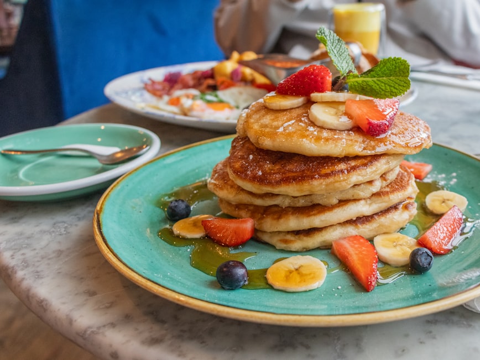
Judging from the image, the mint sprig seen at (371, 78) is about 6 cm long.
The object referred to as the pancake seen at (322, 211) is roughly 11 cm long.
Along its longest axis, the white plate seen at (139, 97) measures 31 cm.
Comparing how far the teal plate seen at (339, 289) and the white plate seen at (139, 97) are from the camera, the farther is the white plate.
